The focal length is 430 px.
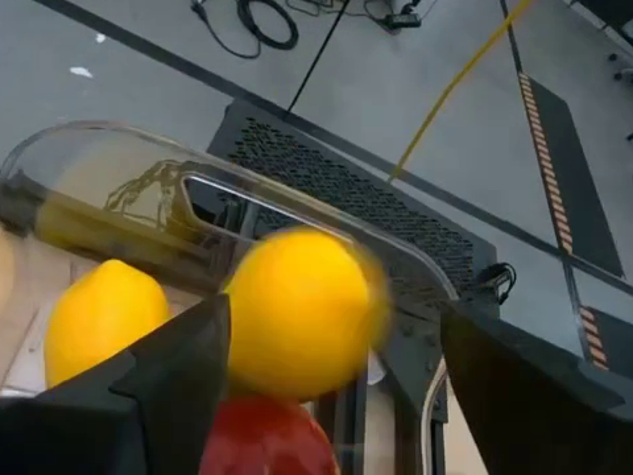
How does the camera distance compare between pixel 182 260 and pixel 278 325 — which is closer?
pixel 278 325

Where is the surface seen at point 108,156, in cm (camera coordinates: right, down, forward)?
(-7.4, -2.9, 15.0)

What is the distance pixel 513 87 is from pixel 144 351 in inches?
122.63

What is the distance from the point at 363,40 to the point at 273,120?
1.625 m

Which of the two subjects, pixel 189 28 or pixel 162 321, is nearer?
pixel 162 321

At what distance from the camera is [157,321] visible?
17.1 cm

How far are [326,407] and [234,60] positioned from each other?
1.607 meters

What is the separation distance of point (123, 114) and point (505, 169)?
5.898 ft

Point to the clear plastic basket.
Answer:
(114, 128)

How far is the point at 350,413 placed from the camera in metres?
0.234

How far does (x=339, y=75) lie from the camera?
1.894m

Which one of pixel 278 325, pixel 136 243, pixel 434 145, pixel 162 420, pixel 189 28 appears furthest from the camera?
pixel 434 145

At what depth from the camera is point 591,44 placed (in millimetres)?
4131

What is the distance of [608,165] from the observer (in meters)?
2.916

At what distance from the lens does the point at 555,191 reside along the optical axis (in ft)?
7.705

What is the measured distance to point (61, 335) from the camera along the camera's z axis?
0.163m

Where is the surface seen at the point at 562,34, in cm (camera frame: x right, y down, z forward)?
(214.9, -177.2, 379.7)

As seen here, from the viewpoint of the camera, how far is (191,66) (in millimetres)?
1489
